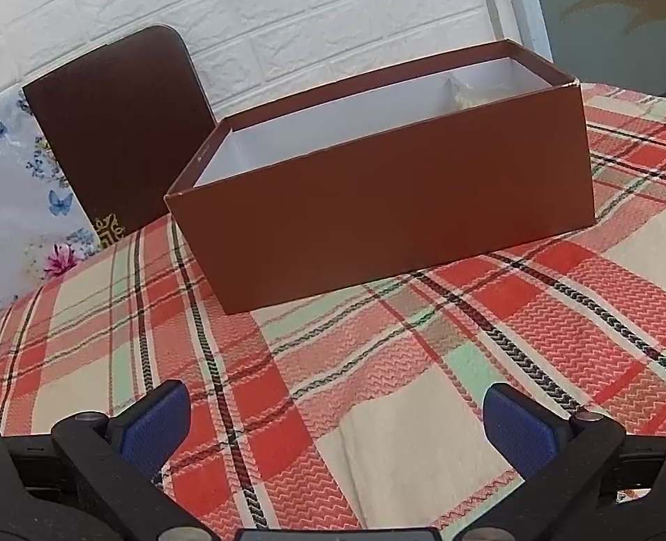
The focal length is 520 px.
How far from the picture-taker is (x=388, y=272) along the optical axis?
348mm

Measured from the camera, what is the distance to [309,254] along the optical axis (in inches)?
13.50

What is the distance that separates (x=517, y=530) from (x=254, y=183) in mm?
278

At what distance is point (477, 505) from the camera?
0.178 m

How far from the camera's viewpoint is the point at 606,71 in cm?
81.9

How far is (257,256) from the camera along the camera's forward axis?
13.67 inches

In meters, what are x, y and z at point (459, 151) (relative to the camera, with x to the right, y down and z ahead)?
(0.075, -0.070, 0.295)

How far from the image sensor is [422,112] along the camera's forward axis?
453 mm

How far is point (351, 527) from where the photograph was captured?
0.192 m

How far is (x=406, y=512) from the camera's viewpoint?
7.43 inches

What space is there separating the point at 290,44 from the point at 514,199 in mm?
455

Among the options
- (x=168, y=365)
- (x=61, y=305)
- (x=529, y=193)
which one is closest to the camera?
(x=529, y=193)

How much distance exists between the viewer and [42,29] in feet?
1.712

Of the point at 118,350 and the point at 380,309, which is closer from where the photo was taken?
the point at 380,309

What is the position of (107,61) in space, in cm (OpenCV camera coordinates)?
(-27.5, -25.3, 55.2)

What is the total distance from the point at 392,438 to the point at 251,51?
1.843 feet

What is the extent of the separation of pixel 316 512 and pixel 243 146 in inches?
14.26

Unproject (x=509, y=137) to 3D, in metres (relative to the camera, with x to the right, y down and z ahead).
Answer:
(0.105, -0.079, 0.290)

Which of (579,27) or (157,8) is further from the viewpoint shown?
(579,27)

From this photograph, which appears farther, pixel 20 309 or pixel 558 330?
pixel 20 309

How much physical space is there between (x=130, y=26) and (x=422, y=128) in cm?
46.8

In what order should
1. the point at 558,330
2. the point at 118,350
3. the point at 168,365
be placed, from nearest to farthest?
the point at 558,330 < the point at 168,365 < the point at 118,350

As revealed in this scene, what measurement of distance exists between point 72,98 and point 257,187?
394mm
